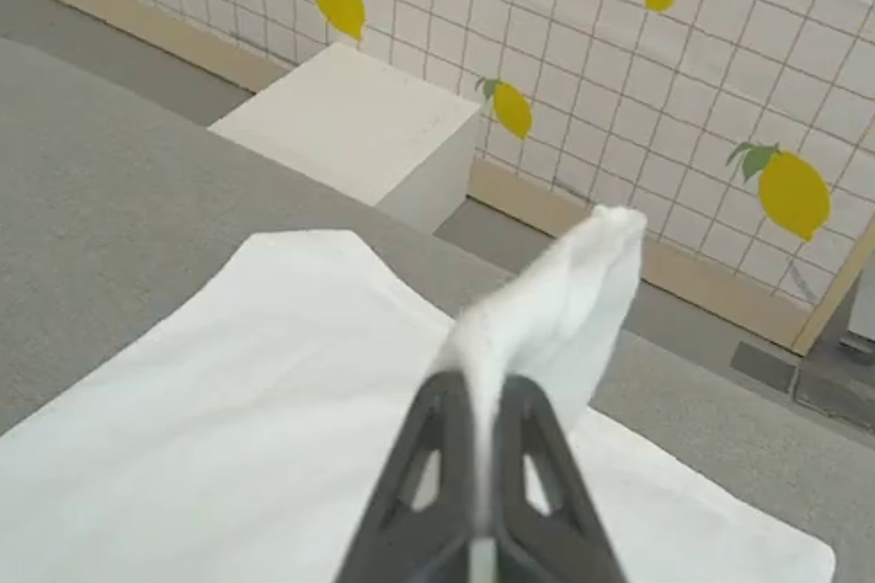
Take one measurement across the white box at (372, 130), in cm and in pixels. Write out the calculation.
Physical size ~ 26.0 cm
Endpoints: (274, 84), (468, 175)
Apparent size = sqrt((468 - 274)**2 + (175 - 84)**2) = 214 px
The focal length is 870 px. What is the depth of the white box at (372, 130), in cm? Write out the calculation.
Distance from the camera = focal length * physical size / apparent size = 870 * 26.0 / 214 = 105.7 cm
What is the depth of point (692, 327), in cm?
105.4
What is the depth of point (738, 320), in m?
1.059
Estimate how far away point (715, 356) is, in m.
1.020
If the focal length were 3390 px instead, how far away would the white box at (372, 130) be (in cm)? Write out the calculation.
Distance from the camera = focal length * physical size / apparent size = 3390 * 26.0 / 214 = 411.9 cm
